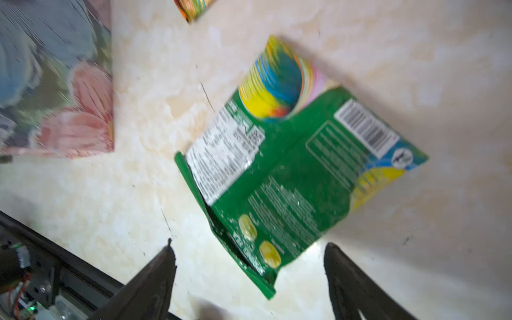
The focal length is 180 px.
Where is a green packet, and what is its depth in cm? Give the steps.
Position in the image: (294, 155)
Edges: (209, 221), (352, 95)
Apparent span = sqrt((352 - 209)^2 + (221 - 95)^2) = 191 px
Physical span ≈ 13.6 cm
Distance from the camera = focal length * physical span / apparent span = 180 * 13.6 / 191 = 12.8 cm
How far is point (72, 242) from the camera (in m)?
0.27
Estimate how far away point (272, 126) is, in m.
0.13
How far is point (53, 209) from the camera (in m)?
0.30
